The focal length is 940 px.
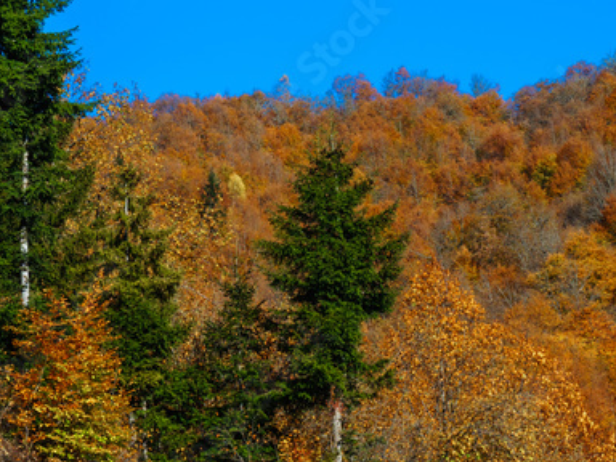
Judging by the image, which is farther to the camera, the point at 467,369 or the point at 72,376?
the point at 467,369

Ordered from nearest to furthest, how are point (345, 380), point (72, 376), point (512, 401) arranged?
point (72, 376)
point (345, 380)
point (512, 401)

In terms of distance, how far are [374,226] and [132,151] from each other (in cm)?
2118

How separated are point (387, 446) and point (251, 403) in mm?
4440

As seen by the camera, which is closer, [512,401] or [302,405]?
[302,405]

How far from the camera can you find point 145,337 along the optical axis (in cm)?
2606

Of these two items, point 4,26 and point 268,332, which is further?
point 268,332

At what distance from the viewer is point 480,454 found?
3217 cm

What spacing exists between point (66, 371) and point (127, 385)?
392 cm

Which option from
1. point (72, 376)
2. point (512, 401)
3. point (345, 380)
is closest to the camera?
point (72, 376)

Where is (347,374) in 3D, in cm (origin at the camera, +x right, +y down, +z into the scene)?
(94, 390, 2722)

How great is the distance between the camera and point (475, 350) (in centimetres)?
3449

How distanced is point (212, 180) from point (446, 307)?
2899 cm

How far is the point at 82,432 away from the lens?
21.4m

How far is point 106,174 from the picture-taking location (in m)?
40.0

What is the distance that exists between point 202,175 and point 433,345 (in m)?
45.3

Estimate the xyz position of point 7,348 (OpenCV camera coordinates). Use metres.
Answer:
(-7.41, 2.96, 22.73)

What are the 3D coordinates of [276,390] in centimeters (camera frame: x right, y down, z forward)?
(-98, 445, 2743)

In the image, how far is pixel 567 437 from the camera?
3535 cm

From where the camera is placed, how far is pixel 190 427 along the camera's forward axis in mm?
28361

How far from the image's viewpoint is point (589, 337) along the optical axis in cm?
8510

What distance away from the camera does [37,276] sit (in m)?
24.4

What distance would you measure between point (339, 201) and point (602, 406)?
4491cm
